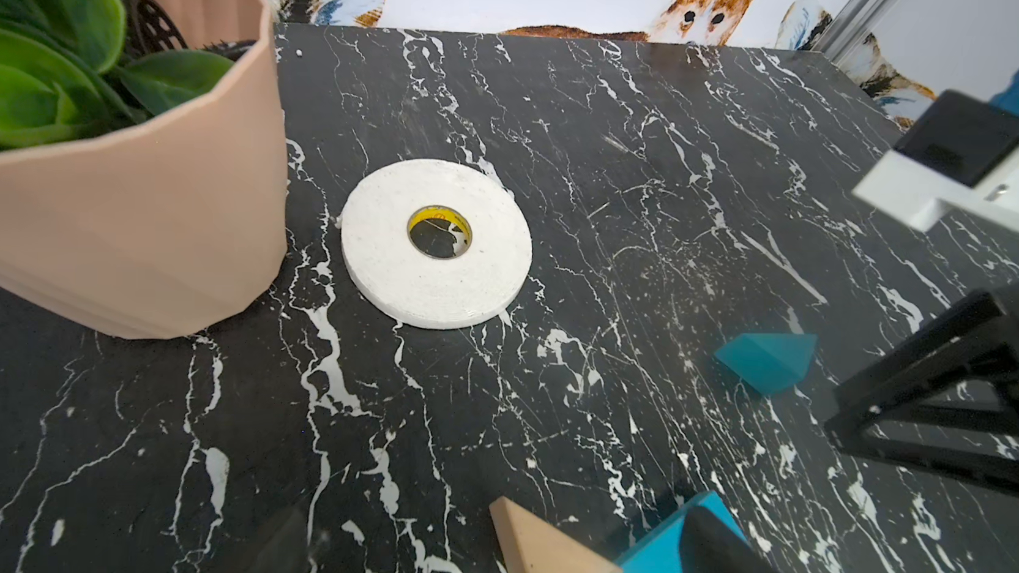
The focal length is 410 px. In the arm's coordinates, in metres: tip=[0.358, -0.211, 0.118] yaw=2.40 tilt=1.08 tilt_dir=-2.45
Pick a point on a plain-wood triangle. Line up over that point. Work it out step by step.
Plain-wood triangle: at (554, 570)
Going straight down, the gripper lands at: (437, 562)
Error right in the image ~ 0.043 m
Error up in the image ~ -0.004 m
Image right, in the arm's axes = (cos(yaw), sin(yaw)) = (cos(2.40), sin(2.40)) = (-0.737, 0.675)
Image up, in the arm's axes = (-sin(yaw), cos(yaw)) = (-0.675, -0.737)
Move = error right * image right + error up * image up = 0.043 * (-0.737, 0.675) + (-0.004) * (-0.675, -0.737) = (-0.029, 0.032) m
New position = tip + move = (0.358, -0.211) + (-0.029, 0.032) = (0.329, -0.179) m
Length of the move = sqrt((-0.029)**2 + 0.032**2) = 0.043 m
Lined up to begin with (within 0.02 m)? 0.043 >= 0.02, so no
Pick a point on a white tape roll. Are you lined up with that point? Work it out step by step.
White tape roll: at (432, 292)
Going straight down, the gripper lands at: (437, 562)
Error right in the image ~ -0.014 m
Error up in the image ~ 0.125 m
Image right, in the arm's axes = (cos(yaw), sin(yaw)) = (cos(2.40), sin(2.40)) = (-0.737, 0.675)
Image up, in the arm's axes = (-sin(yaw), cos(yaw)) = (-0.675, -0.737)
Move = error right * image right + error up * image up = -0.014 * (-0.737, 0.675) + 0.125 * (-0.675, -0.737) = (-0.074, -0.102) m
New position = tip + move = (0.358, -0.211) + (-0.074, -0.102) = (0.284, -0.313) m
Length of the move = sqrt((-0.074)**2 + (-0.102)**2) = 0.126 m
Lined up (within 0.02 m)? 0.126 >= 0.02, so no
